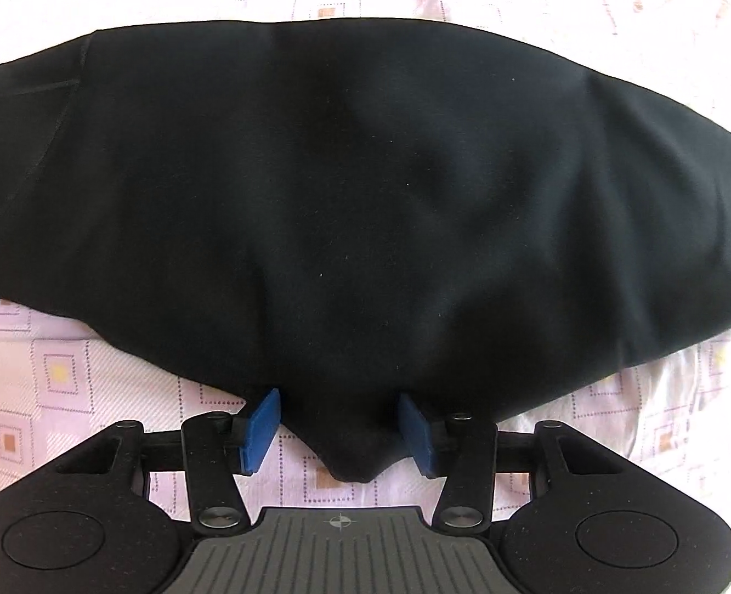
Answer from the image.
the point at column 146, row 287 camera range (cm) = 14.7
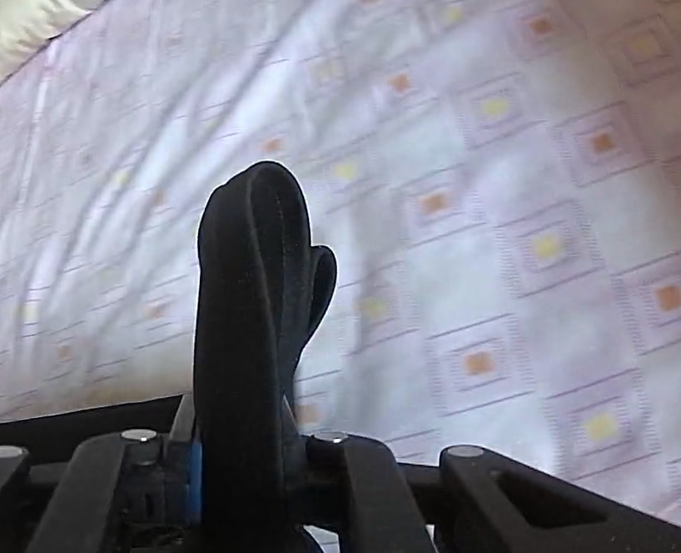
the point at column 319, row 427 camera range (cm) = 29.1
